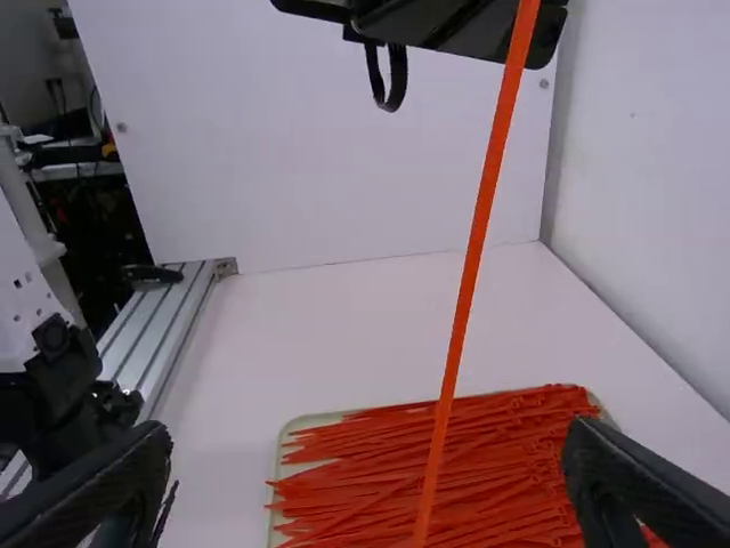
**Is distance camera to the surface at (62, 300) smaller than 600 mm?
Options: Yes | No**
No

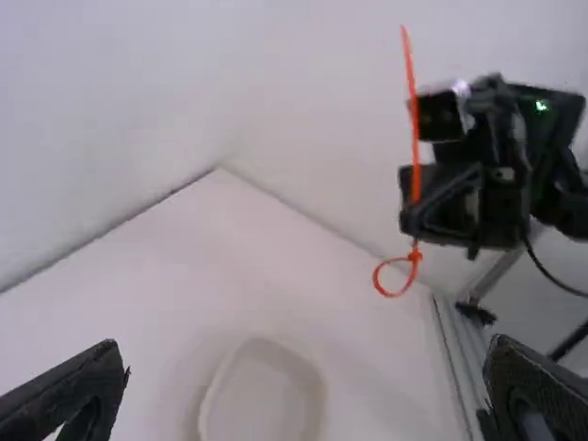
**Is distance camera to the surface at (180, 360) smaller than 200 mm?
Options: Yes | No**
No

